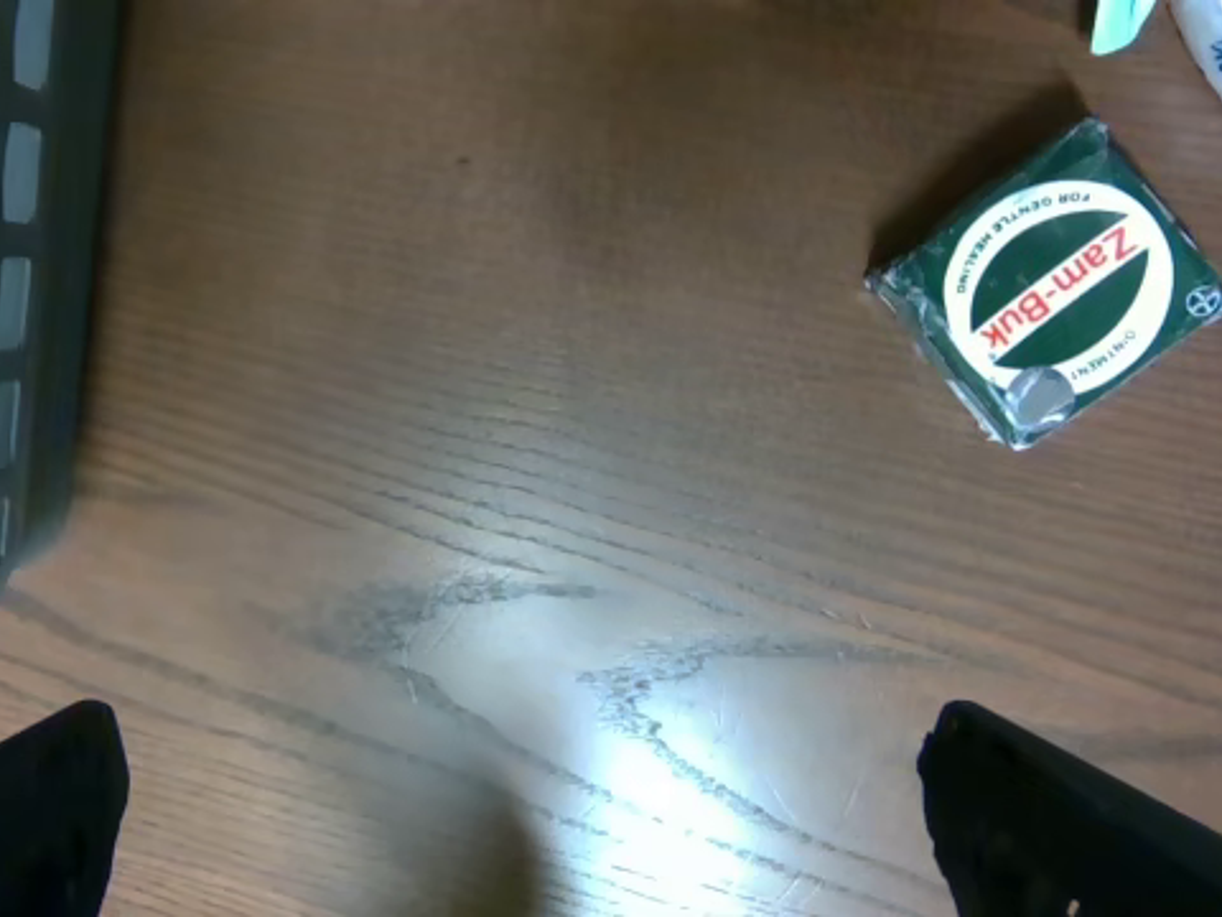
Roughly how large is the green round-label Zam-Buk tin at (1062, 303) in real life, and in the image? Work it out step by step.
Physical span ≈ 6.3 cm
Opposite edges: (979, 193), (1122, 382)
Span in the image = √((1122 − 979)² + (382 − 193)²) = 237 px
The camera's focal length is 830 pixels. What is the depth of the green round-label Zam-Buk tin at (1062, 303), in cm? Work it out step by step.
Depth = focal length × physical span / span in the image = 830 × 6.3 / 237 = 22.1 cm
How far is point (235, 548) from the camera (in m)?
0.296
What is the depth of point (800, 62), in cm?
23.8
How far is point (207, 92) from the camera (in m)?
0.270
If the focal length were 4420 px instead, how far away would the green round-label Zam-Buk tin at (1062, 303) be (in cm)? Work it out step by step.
Depth = focal length × physical span / span in the image = 4420 × 6.3 / 237 = 117.5 cm
